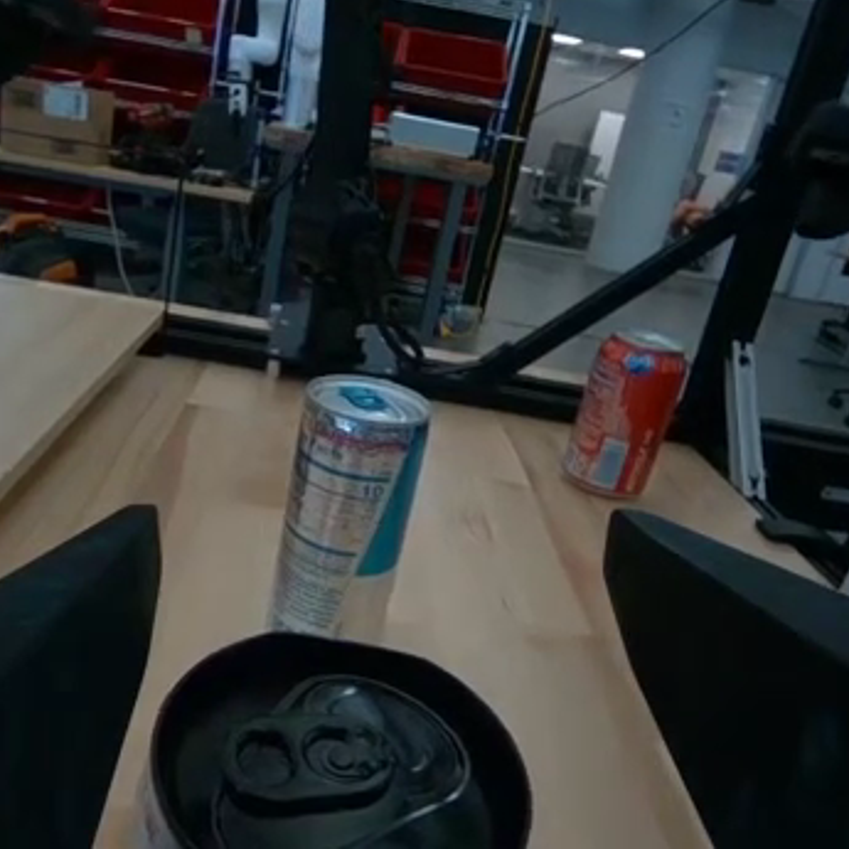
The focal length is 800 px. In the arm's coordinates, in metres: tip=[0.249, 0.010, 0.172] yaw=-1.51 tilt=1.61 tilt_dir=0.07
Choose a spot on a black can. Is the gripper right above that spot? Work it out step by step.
Black can: pixel (328, 749)
Where the gripper would land: (362, 731)
Error right in the image ~ -0.005 m
Error up in the image ~ -0.004 m
Image right, in the arm's axes = (cos(yaw), sin(yaw)) = (cos(-1.51), sin(-1.51)) = (0.061, -0.998)
Image up, in the arm's axes = (-sin(yaw), cos(yaw)) = (0.998, 0.061)
Move = error right * image right + error up * image up = -0.005 * (0.061, -0.998) + (-0.004) * (0.998, 0.061) = (-0.004, 0.005) m
Target = tip + move = (0.249, 0.010) + (-0.004, 0.005) = (0.245, 0.015) m
Length of the move = sqrt((-0.004)**2 + 0.005**2) = 0.006 m
Lined up (within 0.02 m)? 0.006 < 0.02, so yes
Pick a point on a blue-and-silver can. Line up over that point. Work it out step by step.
Blue-and-silver can: pixel (365, 417)
Where the gripper would land: (362, 731)
Error right in the image ~ 0.010 m
Error up in the image ~ 0.195 m
Image right, in the arm's axes = (cos(yaw), sin(yaw)) = (cos(-1.51), sin(-1.51)) = (0.061, -0.998)
Image up, in the arm's axes = (-sin(yaw), cos(yaw)) = (0.998, 0.061)
Move = error right * image right + error up * image up = 0.010 * (0.061, -0.998) + 0.195 * (0.998, 0.061) = (0.195, 0.002) m
Target = tip + move = (0.249, 0.010) + (0.195, 0.002) = (0.444, 0.012) m
Length of the move = sqrt(0.195**2 + 0.002**2) = 0.195 m
Lined up to begin with (within 0.02 m)? 0.195 >= 0.02, so no
